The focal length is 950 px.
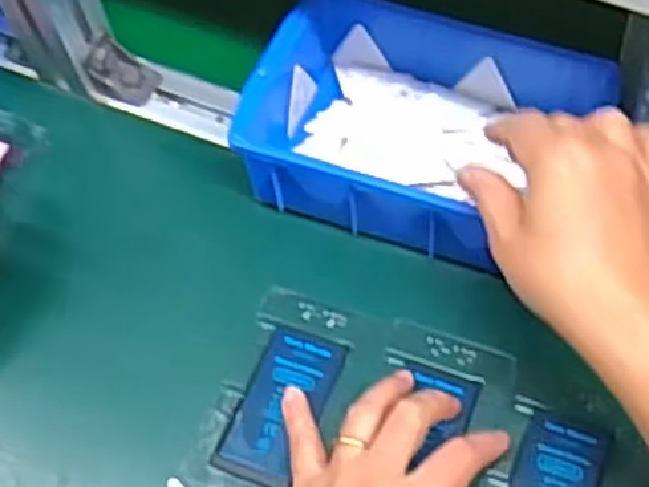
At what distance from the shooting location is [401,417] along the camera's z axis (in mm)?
463

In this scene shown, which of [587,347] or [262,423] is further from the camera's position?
[262,423]

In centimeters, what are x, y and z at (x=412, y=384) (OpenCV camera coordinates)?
(4.7, 7.6, 50.9)

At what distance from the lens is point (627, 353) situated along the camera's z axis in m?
0.386

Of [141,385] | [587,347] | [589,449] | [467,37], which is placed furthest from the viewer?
[467,37]

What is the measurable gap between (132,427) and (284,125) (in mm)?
202

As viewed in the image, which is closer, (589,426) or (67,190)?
(589,426)

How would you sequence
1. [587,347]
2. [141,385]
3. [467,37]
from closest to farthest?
[587,347], [141,385], [467,37]

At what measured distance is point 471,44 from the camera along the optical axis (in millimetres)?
597

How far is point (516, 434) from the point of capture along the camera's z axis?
0.497 m

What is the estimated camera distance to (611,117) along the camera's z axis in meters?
0.450

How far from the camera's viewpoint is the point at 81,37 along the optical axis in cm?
61.0

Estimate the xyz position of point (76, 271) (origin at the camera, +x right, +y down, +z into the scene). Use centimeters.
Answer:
(-14.8, 1.7, 58.9)

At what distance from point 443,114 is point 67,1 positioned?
236 mm

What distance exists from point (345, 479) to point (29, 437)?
18.5cm

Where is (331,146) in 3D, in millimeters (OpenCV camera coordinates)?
(4, -58, 573)

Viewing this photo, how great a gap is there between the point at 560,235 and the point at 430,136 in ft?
0.584

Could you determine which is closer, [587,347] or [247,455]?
[587,347]

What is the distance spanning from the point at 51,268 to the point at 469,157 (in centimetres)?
25.9

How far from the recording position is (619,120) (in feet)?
1.468

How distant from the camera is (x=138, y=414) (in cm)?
53.0

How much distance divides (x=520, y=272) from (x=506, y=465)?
5.12 inches

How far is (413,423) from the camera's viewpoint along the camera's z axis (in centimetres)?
46.0
